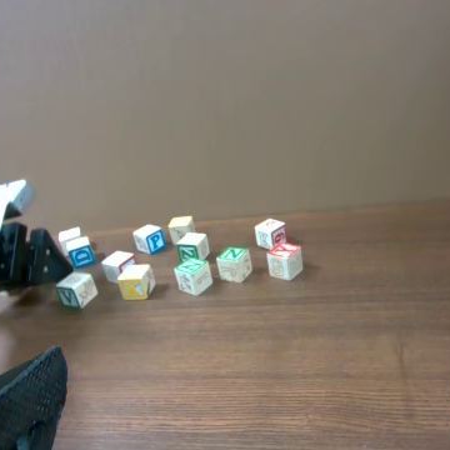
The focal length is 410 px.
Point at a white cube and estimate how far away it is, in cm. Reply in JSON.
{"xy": [75, 288], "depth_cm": 46.4}
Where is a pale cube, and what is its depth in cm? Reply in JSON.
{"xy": [234, 261], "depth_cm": 46.8}
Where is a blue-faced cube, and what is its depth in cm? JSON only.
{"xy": [148, 236], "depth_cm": 56.6}
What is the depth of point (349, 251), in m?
0.50
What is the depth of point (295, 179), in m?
0.62
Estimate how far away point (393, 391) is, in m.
0.31
